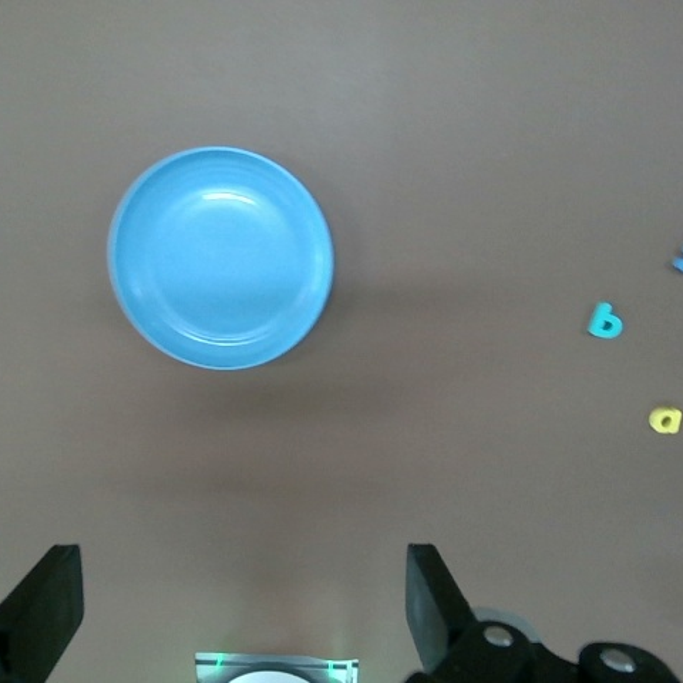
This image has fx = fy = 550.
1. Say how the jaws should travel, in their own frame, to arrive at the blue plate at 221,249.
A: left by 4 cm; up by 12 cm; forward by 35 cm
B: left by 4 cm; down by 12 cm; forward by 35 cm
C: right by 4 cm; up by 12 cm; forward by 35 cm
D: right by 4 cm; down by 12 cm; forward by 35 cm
A
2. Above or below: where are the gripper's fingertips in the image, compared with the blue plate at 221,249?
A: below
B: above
A
